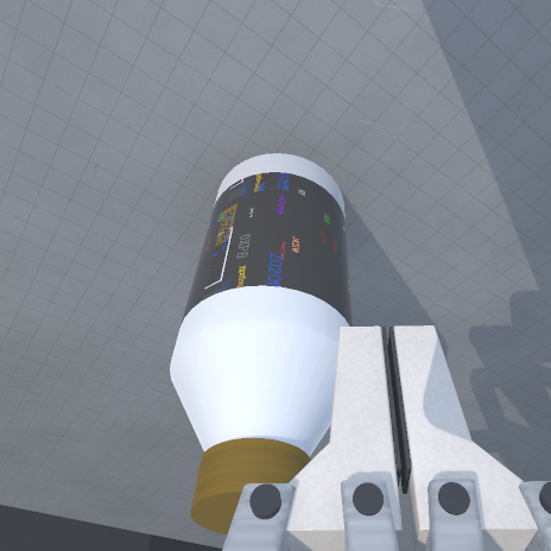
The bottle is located 4.0cm from the end effector's fingertips.
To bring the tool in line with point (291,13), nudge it left.
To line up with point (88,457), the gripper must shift left.
